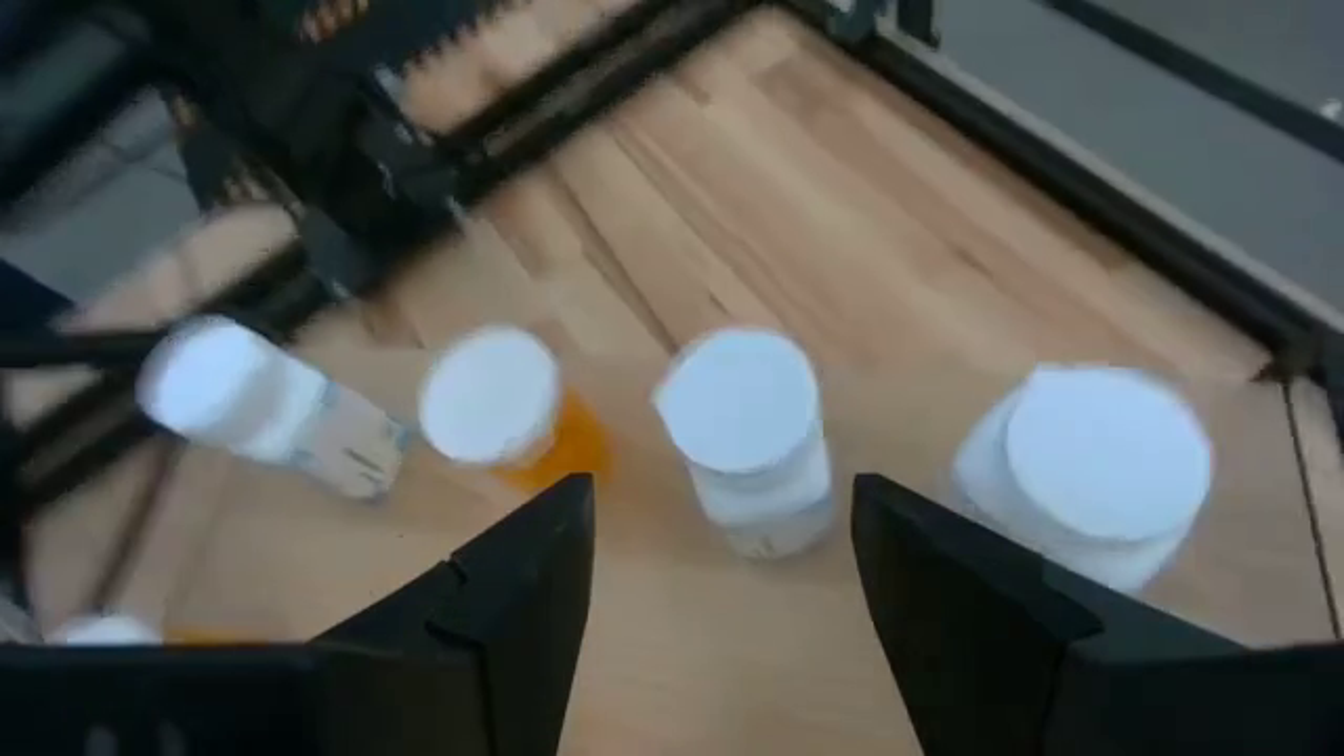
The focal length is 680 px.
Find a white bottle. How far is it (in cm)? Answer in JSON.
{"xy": [225, 389], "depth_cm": 21.4}
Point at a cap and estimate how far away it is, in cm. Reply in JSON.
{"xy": [492, 381], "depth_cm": 21.1}
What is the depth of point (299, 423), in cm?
23.1
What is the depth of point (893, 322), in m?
0.418
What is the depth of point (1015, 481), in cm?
15.0
